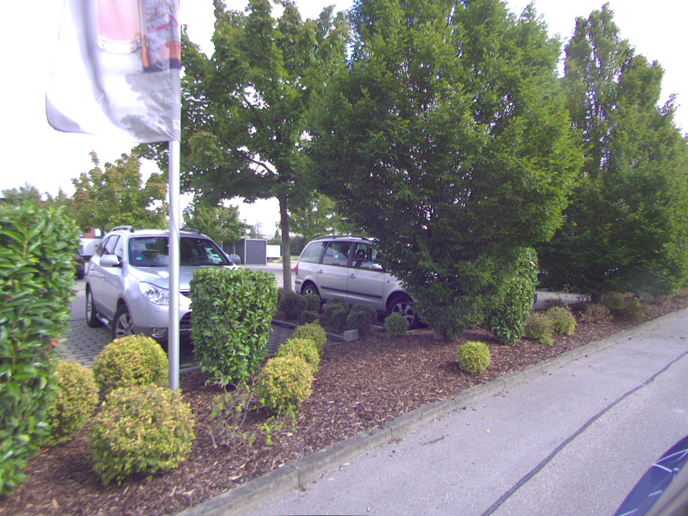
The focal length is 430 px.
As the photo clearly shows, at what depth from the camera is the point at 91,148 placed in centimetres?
2180

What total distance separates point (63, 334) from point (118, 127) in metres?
4.76

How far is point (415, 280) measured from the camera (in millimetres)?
5968

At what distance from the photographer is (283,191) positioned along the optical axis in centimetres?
836

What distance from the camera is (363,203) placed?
6.17 metres

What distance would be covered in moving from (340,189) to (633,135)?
21.9 feet

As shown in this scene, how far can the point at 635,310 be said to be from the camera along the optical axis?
32.1 feet

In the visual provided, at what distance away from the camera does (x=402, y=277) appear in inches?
238

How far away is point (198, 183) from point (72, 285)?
6017mm

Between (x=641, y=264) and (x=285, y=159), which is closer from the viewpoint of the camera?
(x=285, y=159)

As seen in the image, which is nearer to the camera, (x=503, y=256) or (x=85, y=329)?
(x=503, y=256)

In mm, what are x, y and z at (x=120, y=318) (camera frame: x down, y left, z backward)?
(771, 2945, -5501)

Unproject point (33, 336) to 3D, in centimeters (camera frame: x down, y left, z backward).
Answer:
(120, 488, -651)

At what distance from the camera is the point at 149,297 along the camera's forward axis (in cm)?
501

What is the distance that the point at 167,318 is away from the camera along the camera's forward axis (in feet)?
16.2

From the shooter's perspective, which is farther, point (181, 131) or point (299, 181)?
point (299, 181)

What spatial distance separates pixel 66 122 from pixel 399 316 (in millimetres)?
4948

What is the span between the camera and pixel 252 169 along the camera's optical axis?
9.85 meters

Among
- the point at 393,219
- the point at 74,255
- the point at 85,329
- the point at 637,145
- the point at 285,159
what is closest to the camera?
the point at 74,255

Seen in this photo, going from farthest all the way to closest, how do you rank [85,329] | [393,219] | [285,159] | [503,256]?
[285,159]
[85,329]
[503,256]
[393,219]

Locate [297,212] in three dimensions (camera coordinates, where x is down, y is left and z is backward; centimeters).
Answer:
(-88, 93, -850)

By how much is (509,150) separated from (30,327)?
26.5ft

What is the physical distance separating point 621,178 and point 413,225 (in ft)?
19.4
